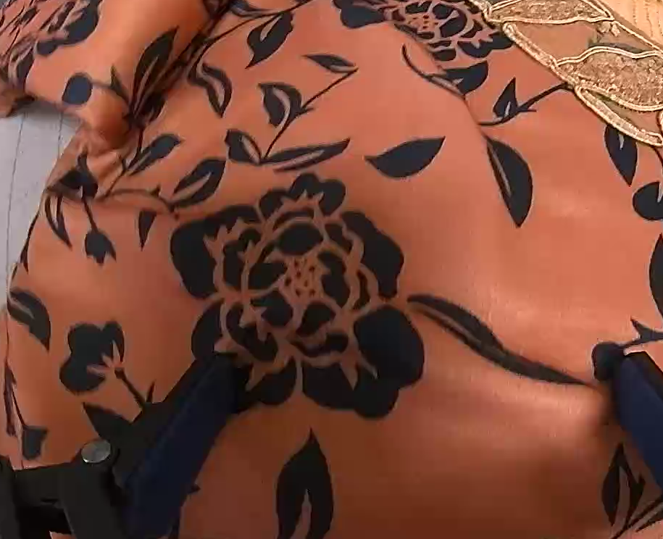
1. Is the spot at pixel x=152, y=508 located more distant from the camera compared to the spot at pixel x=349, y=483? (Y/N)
N
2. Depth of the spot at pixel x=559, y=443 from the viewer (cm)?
From the lens, the spot at pixel x=559, y=443 is about 9.4 cm away.
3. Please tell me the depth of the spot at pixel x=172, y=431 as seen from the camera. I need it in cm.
Along the camera's viewing axis, the spot at pixel x=172, y=431 is 8.8 cm out.
